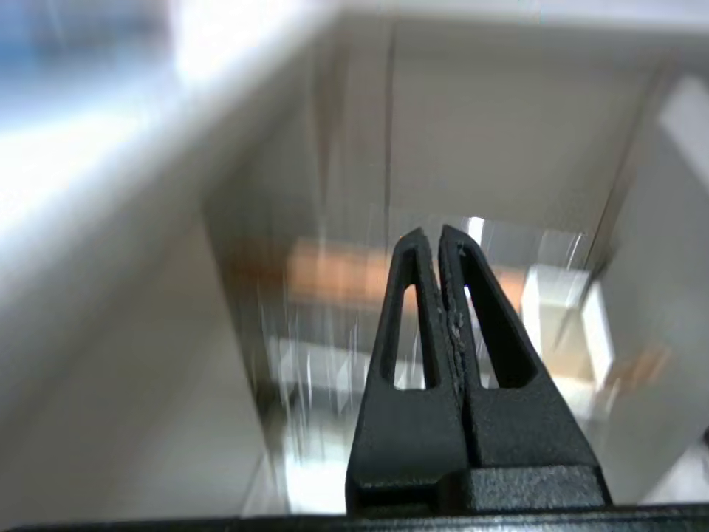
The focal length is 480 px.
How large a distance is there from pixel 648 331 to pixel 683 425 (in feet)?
0.365

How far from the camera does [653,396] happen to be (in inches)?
18.04

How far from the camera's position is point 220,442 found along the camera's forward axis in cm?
50.3

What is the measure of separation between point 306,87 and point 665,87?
42.0 centimetres

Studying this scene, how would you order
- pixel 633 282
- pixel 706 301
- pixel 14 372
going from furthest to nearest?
pixel 633 282, pixel 706 301, pixel 14 372

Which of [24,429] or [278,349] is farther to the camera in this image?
[278,349]

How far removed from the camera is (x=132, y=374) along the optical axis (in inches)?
13.86

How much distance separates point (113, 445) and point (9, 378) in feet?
0.353

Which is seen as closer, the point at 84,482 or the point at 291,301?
the point at 84,482

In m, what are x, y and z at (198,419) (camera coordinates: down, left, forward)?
(0.141, 0.142, 0.452)

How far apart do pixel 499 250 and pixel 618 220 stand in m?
0.182

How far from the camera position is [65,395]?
29.3cm

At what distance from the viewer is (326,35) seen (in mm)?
573

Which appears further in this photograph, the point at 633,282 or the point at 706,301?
the point at 633,282

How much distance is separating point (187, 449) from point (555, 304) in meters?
0.410

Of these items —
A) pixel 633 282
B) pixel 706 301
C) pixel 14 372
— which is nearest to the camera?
pixel 14 372

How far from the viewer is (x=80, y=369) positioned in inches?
11.90

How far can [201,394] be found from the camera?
45.3cm

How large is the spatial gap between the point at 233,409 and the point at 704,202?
50.6cm

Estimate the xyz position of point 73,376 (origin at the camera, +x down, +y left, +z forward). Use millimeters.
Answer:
(65, 165, 297)

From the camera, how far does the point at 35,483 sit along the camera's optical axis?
0.920 ft

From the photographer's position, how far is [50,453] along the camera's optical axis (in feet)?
0.945

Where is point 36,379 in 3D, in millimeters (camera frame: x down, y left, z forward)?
(61, 169, 271)
